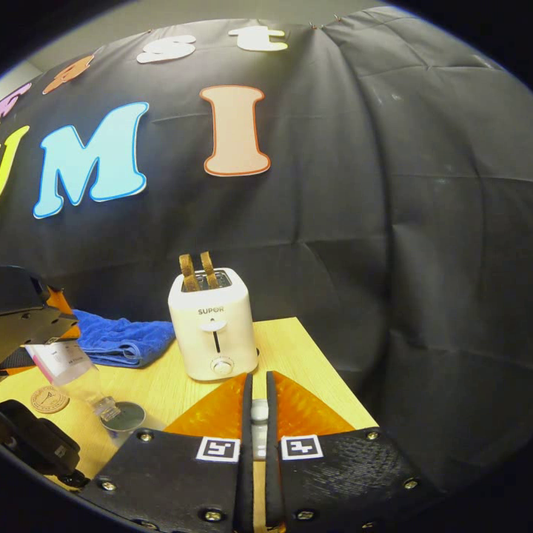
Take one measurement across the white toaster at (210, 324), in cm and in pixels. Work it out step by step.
Actual size ≈ 12.0 cm
Edge pixels: (175, 330), (251, 318)
Apparent size = √((251 - 175)² + (330 - 318)²) = 77 px
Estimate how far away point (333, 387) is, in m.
0.32
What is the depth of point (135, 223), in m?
0.49
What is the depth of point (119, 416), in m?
0.19
